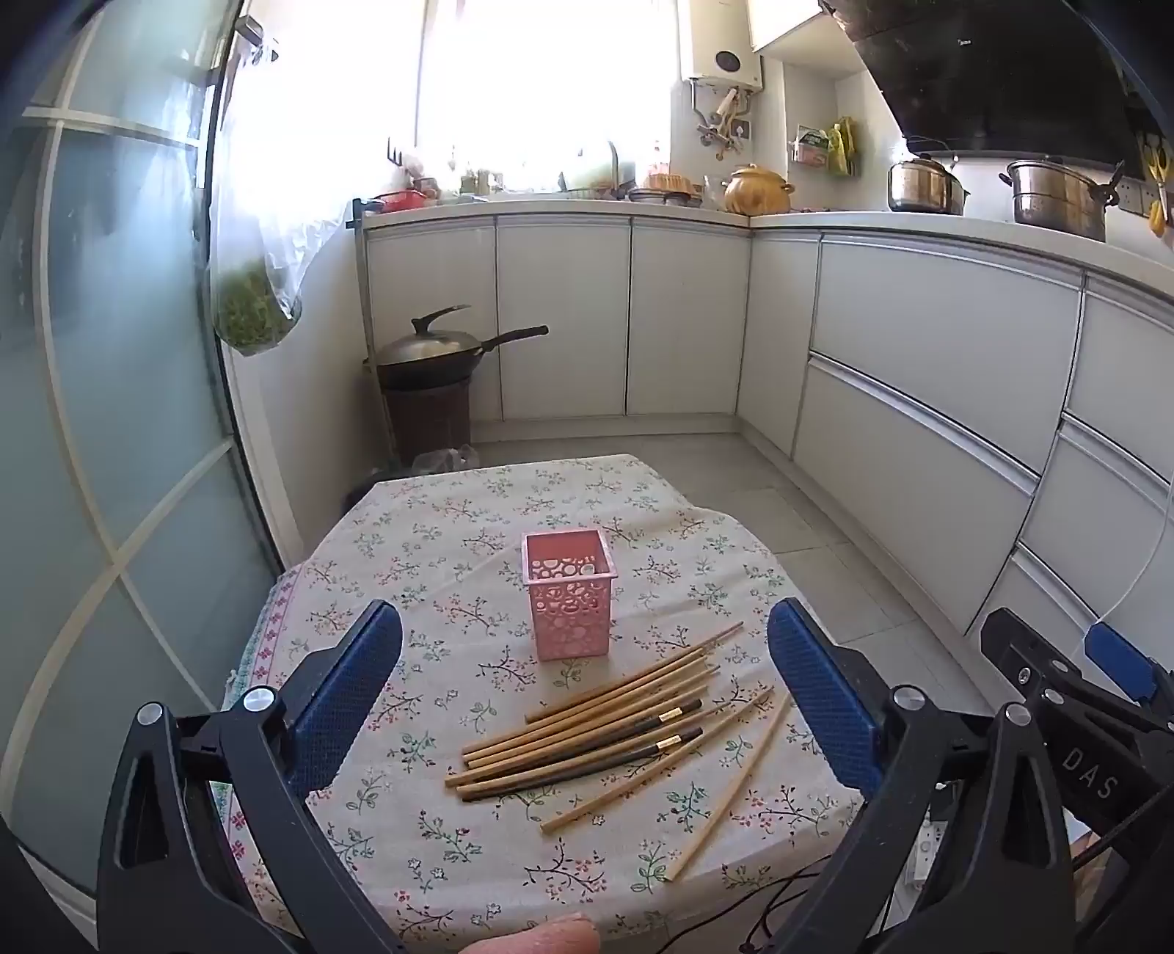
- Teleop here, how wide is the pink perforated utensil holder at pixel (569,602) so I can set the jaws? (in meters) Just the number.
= 0.07
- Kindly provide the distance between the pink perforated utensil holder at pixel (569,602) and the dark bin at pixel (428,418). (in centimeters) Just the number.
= 88
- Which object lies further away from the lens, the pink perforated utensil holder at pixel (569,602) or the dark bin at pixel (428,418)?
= dark bin
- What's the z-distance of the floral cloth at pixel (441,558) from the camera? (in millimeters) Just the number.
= 525
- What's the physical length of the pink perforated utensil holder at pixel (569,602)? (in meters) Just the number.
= 0.12
